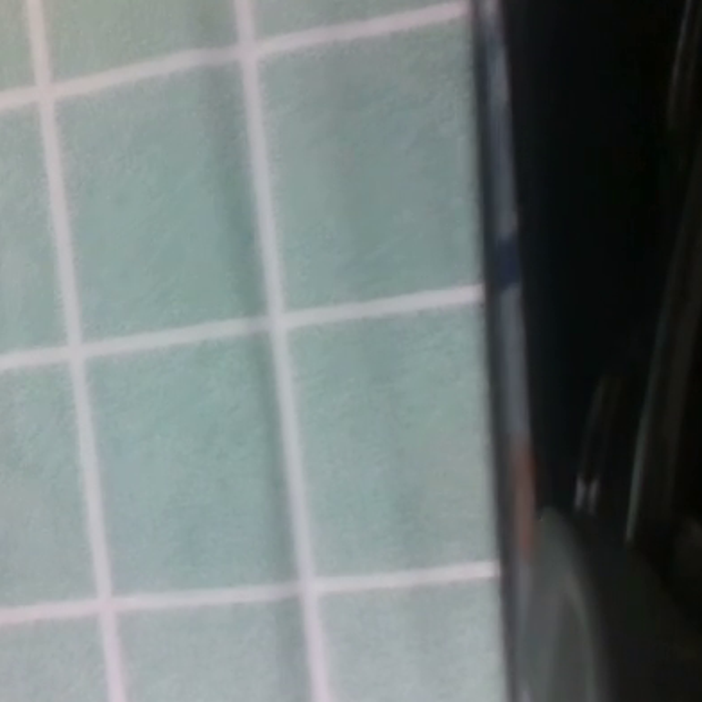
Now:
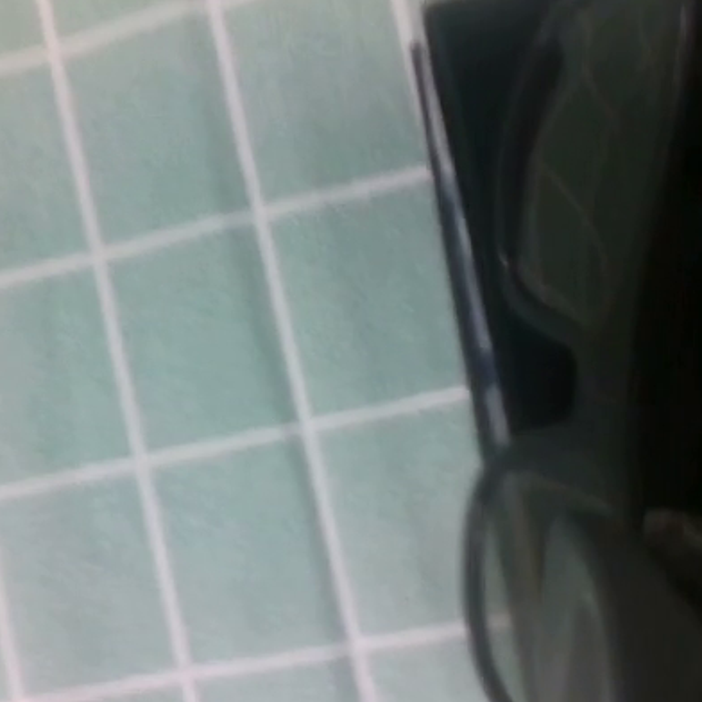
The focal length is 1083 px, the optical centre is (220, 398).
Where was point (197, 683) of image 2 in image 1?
[119, 616]
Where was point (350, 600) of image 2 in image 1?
[310, 535]
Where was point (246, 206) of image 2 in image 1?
[233, 40]
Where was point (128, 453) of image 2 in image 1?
[61, 340]
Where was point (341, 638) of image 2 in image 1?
[292, 577]
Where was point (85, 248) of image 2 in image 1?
[30, 81]
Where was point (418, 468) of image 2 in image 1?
[407, 382]
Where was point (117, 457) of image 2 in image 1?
[48, 343]
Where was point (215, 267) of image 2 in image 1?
[184, 118]
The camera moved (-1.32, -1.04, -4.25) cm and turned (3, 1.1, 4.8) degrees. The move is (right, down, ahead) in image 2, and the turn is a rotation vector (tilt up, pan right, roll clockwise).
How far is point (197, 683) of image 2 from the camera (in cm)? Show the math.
In image 1: (119, 616)
Lens distortion: small
Without the rotation = (119, 616) rotated by (-3, -1.1, -4.8) degrees = (118, 685)
Disparity in x = 118 - 197 = -79 px
Pixels from centre = 118 - 220 = -102 px
Depth = (focal length * move right - pixels from centre * move ahead) / disparity = (1083 * (-1.32) - (-102) * (-4.25)) / (-79) = (-1429.56 - 433.5) / (-79) = -1863.06 / (-79) = 23.6 cm
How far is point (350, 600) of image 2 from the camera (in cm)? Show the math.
In image 1: (310, 535)
Lens distortion: small
Without the rotation = (310, 535) rotated by (-3, -1.1, -4.8) degrees = (303, 586)
Disparity in x = 303 - 350 = -47 px
Pixels from centre = 303 - 220 = 83 px
Depth = (focal length * move right - pixels from centre * move ahead) / disparity = (1083 * (-1.32) - 83 * (-4.25)) / (-47) = (-1429.56 - (-352.75)) / (-47) = -1076.81 / (-47) = 22.9 cm
